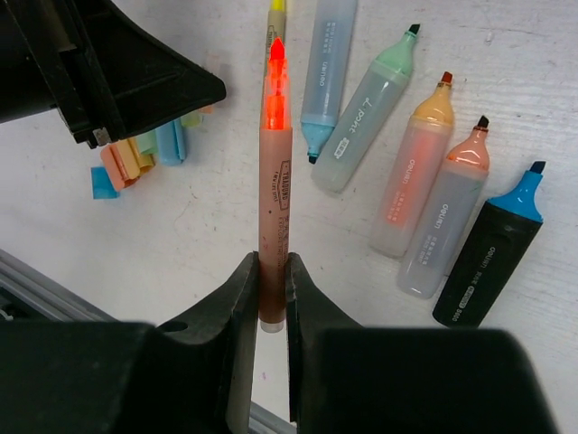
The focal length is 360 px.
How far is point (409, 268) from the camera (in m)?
0.206
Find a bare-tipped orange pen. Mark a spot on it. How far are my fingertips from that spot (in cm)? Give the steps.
Where the fingertips would meet: at (274, 261), depth ≈ 14.9 cm
Bare-tipped orange pen: at (275, 137), depth ≈ 11.5 cm
Forward = object depth − fingertip depth = 11.5 − 14.9 = -3.4 cm
Right of the fingertips ≈ 0.2 cm
Down from the fingertips ≈ -4.4 cm
Distance = √(forward² + right² + down²) = √((-3.4)² + 0.2² + (-4.4)²) = 5.6 cm
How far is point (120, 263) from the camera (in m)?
0.355
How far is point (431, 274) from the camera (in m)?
0.199
